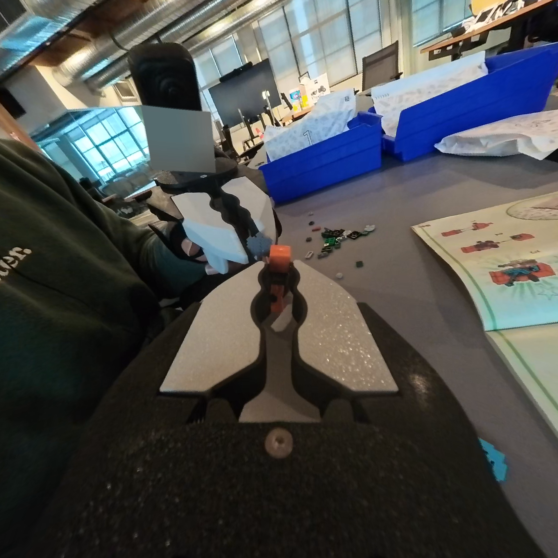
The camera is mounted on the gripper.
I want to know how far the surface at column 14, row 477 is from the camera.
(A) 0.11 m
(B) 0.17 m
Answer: (B) 0.17 m
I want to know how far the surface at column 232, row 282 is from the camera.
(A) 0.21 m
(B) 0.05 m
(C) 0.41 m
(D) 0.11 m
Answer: (D) 0.11 m
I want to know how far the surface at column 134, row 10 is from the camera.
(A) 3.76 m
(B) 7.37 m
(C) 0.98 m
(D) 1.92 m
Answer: (A) 3.76 m
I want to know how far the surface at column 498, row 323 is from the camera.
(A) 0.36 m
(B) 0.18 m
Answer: (B) 0.18 m
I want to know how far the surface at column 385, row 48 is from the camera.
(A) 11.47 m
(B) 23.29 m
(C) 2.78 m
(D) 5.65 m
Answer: (C) 2.78 m
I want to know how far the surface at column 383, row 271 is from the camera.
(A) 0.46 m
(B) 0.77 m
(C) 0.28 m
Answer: (C) 0.28 m
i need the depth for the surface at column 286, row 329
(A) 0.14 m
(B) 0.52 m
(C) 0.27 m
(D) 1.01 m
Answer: (C) 0.27 m
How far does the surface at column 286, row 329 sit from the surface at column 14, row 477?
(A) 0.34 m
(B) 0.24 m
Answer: (B) 0.24 m
